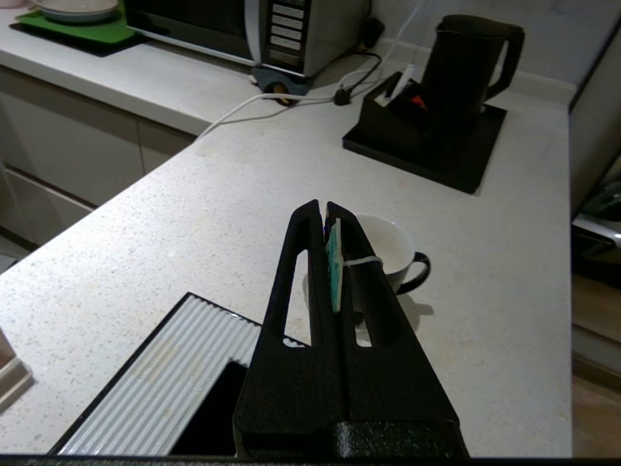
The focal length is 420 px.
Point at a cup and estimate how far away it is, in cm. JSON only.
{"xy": [391, 241], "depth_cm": 45.4}
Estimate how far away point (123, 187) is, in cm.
105.4
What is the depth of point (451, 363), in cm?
44.9
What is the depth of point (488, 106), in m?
0.91
